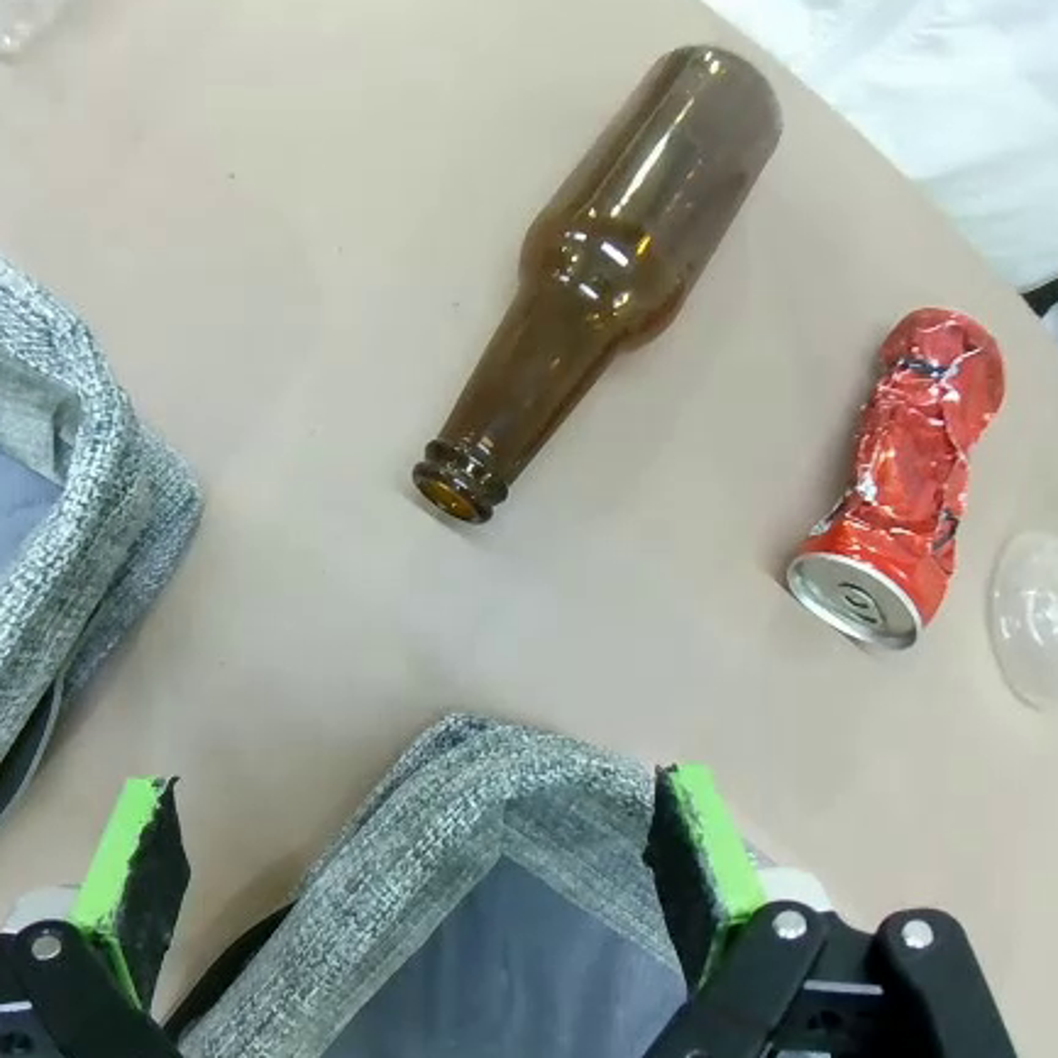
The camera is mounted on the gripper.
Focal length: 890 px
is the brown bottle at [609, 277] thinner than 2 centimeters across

nope

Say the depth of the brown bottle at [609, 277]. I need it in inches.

Somewhere near 10 inches.

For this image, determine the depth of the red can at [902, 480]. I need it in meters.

It's roughly 0.27 meters from the lens.

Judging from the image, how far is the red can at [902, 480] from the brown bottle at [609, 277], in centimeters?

~13 centimeters

